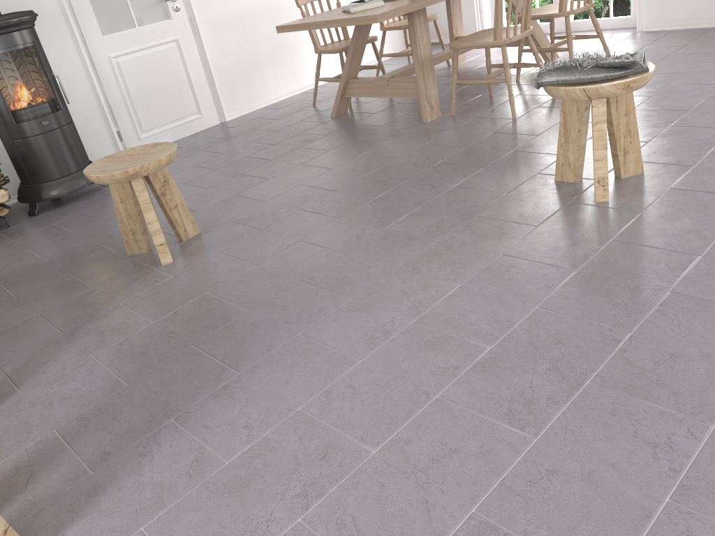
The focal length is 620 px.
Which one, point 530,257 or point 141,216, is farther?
point 141,216

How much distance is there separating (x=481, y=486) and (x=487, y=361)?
46 cm

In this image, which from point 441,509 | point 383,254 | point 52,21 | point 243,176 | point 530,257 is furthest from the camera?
point 52,21

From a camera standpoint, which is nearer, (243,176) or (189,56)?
(243,176)

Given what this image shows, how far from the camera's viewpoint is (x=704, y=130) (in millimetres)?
3009

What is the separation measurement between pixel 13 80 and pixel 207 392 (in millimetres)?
2923

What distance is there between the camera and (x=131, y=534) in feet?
4.84

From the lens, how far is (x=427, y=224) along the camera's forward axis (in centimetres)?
270

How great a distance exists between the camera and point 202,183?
12.9 feet

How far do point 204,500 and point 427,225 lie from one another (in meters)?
1.54

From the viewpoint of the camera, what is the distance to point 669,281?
6.39ft

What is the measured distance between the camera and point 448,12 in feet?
17.2

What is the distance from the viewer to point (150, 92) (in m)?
4.99

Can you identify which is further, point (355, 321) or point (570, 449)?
point (355, 321)

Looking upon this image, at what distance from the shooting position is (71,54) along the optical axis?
4.53m

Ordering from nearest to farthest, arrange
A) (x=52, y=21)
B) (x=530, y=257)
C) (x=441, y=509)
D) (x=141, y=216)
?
(x=441, y=509) → (x=530, y=257) → (x=141, y=216) → (x=52, y=21)

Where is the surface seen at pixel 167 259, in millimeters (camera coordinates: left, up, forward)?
(887, 37, 2887)

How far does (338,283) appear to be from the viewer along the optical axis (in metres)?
2.39

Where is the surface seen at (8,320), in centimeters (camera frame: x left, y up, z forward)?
(152, -23, 269)

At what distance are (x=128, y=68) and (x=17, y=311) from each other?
8.94 ft

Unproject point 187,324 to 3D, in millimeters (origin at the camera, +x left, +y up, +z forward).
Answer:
(643, -212, 2340)

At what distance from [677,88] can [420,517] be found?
132 inches

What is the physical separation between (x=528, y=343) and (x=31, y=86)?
139 inches
